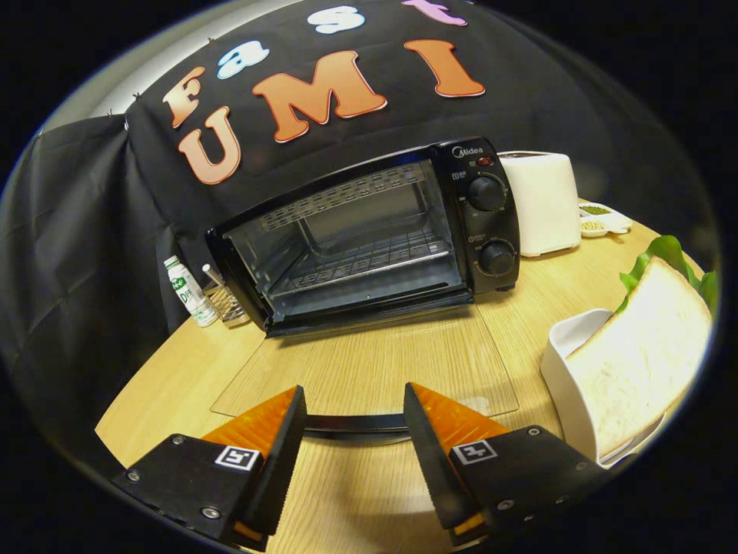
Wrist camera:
Q1. From the camera, how far is the wooden table near column 180, row 369? I need it in centimetres.
A1. 32.9 centimetres.

Q2. Is the small bottle near column 187, row 291 nearer to the camera than the white toaster near column 546, row 200, or the other way round?
A2. The white toaster.

Q3. Depth estimate for point column 487, row 231, please. I need it in centimetres.
A3. 21.5 centimetres.

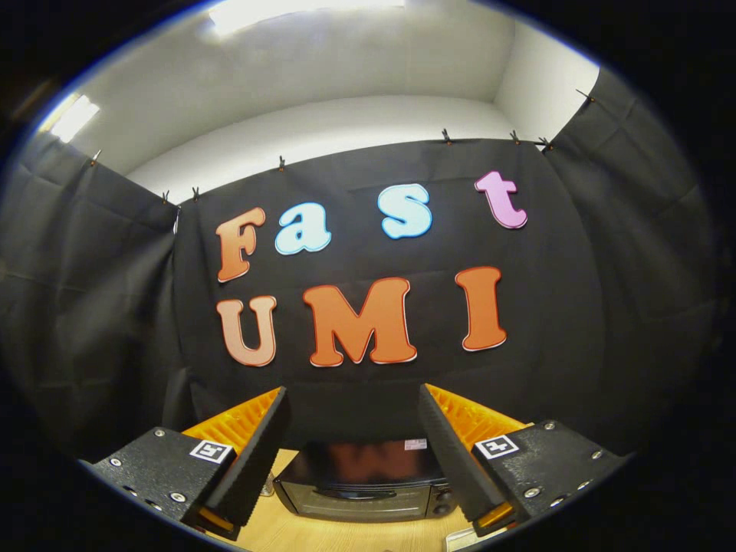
Q4. From the camera, how far is point column 537, row 195? I need it in centimetres.
A4. 77.3 centimetres.

Q5. Is point column 204, row 152 nearer to the camera than point column 344, row 239, or the other way round?
A5. Point column 344, row 239.

Q6. Depth estimate for point column 418, row 219, please. I need it in centimetres.
A6. 79.7 centimetres.

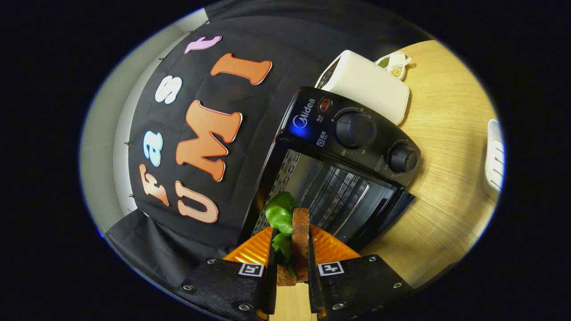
Q7. From the camera, how far is the cream-white appliance near column 370, row 87? I need it in centimetres.
A7. 15.4 centimetres.

Q8. Is the green lettuce leaf near column 280, row 213 nearer to the camera than the sandwich near column 299, row 243, or the other way round?
A8. The sandwich.

Q9. Depth estimate for point column 246, row 72, please. I need it in centimetres.
A9. 45.7 centimetres.

